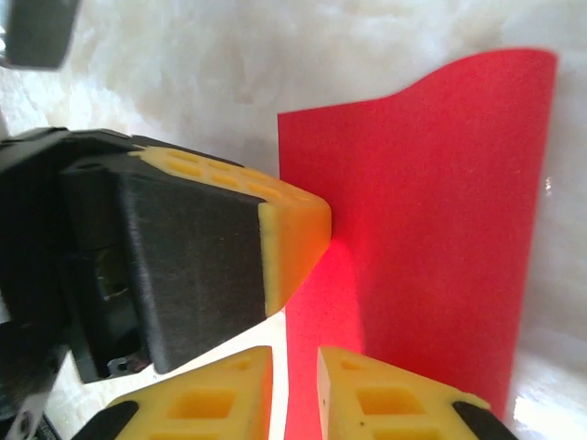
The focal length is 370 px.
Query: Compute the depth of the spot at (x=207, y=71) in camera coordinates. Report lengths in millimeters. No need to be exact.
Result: 156 mm
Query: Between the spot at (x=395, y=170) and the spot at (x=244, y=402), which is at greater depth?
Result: the spot at (x=395, y=170)
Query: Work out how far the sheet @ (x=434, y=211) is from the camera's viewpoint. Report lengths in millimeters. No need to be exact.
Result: 106 mm
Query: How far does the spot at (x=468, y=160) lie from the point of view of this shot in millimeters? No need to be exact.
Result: 99 mm
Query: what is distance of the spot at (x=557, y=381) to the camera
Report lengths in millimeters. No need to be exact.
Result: 93 mm
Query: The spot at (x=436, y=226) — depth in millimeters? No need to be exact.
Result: 106 mm
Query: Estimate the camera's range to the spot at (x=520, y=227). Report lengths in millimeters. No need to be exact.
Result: 93 mm
